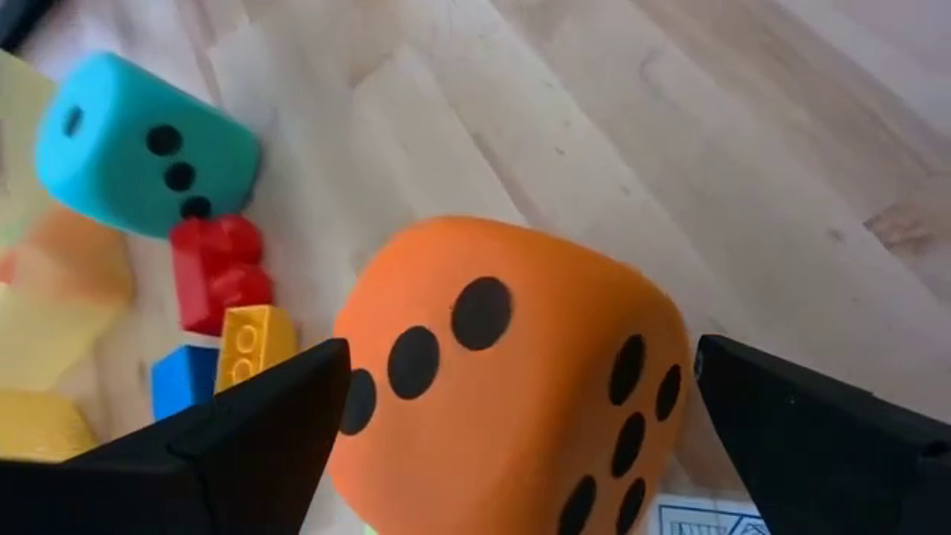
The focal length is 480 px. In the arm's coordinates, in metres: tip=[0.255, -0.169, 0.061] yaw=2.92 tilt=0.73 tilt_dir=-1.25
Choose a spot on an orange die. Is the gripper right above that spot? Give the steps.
Orange die: at (513, 373)
Where the gripper would land: (524, 356)
Gap right in the image ≈ 0.004 m
Gap up in the image ≈ -0.005 m
Image right, in the arm's axes = (cos(yaw), sin(yaw)) = (cos(2.92), sin(2.92)) = (-0.976, 0.220)
Image up, in the arm's axes = (-sin(yaw), cos(yaw)) = (-0.220, -0.976)
Move = gap right × image right + gap up × image up = 0.004 × (-0.976, 0.220) + (-0.005) × (-0.220, -0.976) = (-0.003, 0.006) m
Target = tip + move = (0.255, -0.169) + (-0.003, 0.006) = (0.252, -0.163) m
Distance to move = √((-0.003)² + 0.006²) = 0.007 m
Lined up (within 0.02 m)? 0.007 < 0.02, so yes
